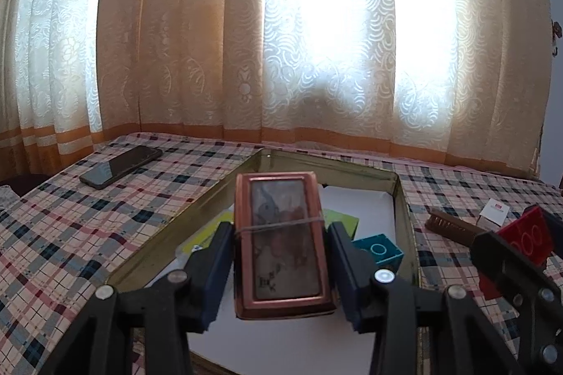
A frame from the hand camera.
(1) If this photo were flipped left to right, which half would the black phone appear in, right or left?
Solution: Right
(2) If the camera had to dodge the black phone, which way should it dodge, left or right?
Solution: Right
